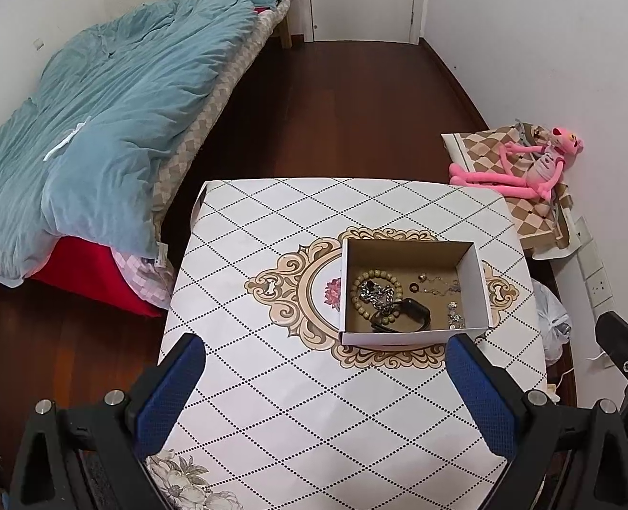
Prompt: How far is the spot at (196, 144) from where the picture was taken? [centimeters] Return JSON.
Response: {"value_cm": 65.4}

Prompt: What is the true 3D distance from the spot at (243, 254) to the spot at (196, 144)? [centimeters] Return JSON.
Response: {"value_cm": 39.2}

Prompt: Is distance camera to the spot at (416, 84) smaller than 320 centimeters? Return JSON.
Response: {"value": true}

